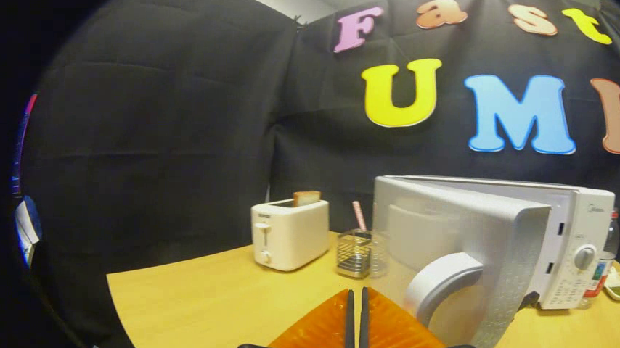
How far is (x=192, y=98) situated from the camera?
0.85m

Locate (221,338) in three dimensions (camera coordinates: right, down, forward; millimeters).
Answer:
(-152, 265, 251)

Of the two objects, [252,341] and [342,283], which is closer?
[252,341]

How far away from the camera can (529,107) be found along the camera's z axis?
0.46m

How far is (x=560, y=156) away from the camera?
0.39 m

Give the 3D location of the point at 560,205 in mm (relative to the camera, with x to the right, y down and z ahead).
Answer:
(354, 41, 193)

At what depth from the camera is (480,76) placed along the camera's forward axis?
0.57 metres

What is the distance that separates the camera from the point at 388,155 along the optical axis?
78.1cm

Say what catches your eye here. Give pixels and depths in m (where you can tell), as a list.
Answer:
- wooden table (195, 311): 0.318 m
- wire holder (353, 253)
- white toaster (290, 235): 0.509 m
- white microwave (573, 217)
- bottle (608, 249)

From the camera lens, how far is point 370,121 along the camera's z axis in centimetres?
83.3

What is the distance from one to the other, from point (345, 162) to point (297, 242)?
0.46 m

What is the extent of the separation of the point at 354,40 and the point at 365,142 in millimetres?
584

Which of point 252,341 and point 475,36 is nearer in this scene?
point 252,341

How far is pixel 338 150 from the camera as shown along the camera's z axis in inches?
36.02

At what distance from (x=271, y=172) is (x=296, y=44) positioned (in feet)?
2.73

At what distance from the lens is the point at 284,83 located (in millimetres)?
1145

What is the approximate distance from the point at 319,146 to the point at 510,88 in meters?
0.76

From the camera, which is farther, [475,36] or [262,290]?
[475,36]
